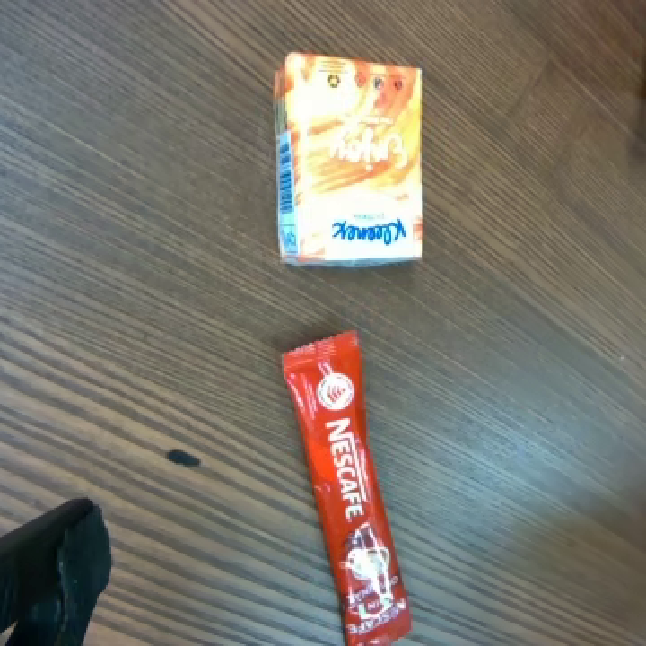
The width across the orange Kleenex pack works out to 2 inches.
